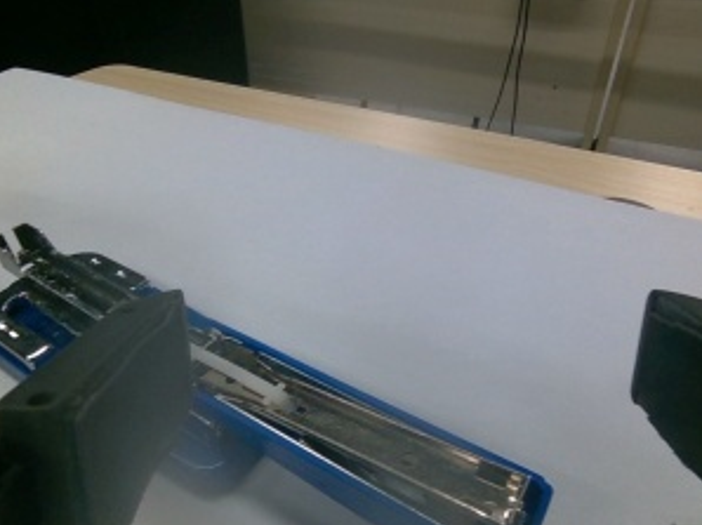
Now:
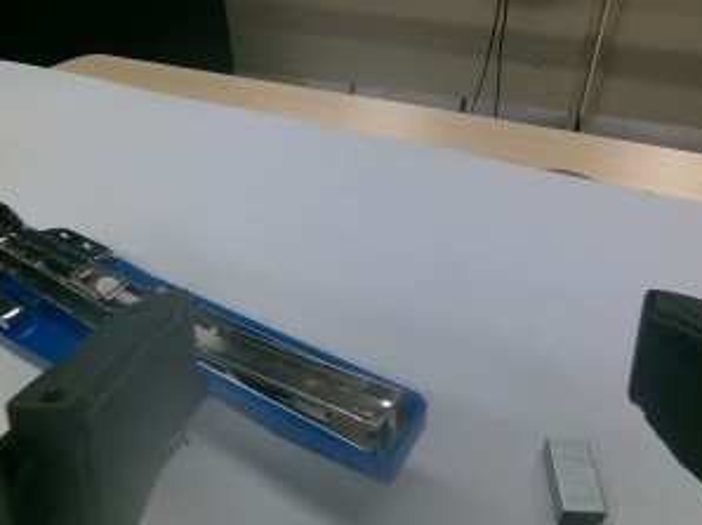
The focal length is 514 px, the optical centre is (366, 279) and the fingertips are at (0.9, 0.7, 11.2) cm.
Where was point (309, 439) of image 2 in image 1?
out of view
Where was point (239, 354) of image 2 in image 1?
[313, 417]
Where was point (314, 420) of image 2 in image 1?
[415, 506]
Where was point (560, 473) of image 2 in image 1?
out of view
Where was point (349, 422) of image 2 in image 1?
[462, 512]
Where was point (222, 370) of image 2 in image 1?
[293, 436]
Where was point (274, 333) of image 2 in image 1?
[342, 385]
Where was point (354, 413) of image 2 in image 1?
[470, 503]
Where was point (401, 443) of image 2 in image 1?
out of view
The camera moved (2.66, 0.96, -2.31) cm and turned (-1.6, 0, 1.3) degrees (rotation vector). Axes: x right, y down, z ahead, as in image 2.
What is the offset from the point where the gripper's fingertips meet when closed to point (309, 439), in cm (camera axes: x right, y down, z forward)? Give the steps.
In image 1: out of view, so can't triangulate
Depth by eye: about 14.3 cm
Right of the camera = (x - centre x) * depth / focal length = (309 - 366) * 14.3 / 514 = -1.6 cm
Down from the camera = (y - centre y) * depth / focal length = (439 - 279) * 14.3 / 514 = 4.5 cm
Offset = (right, down, depth) - fingertips = (-1.6, 4.5, 14.3) - (0.9, 0.7, 11.2) = (-2.5, 3.8, 3.1) cm
Between the fingers? no
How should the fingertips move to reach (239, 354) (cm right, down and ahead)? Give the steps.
In image 1: (313, 417)
Lens distortion: small
With the camera's turn undone = (313, 417) rotated by (1.6, 0, -1.3) degrees = (316, 403)
Disparity in x = 316 - 239 = 77 px
Pixels from centre = 316 - 366 = -50 px
Depth = (focal length * move right - pixels from centre * move ahead) / disparity = (514 * 2.66 - (-50) * (-2.31)) / 77 = (1367.24 - 115.5) / 77 = 1251.74 / 77 = 16.3 cm
Right of the camera = (x - centre x) * depth / focal length = (239 - 366) * 16.3 / 514 = -4.0 cm
Down from the camera = (y - centre y) * depth / focal length = (354 - 279) * 16.3 / 514 = 2.4 cm
Offset = (right, down, depth) - fingertips = (-4.0, 2.4, 16.3) - (0.9, 0.7, 11.2) = (-4.9, 1.7, 5.1) cm
Between the fingers? no
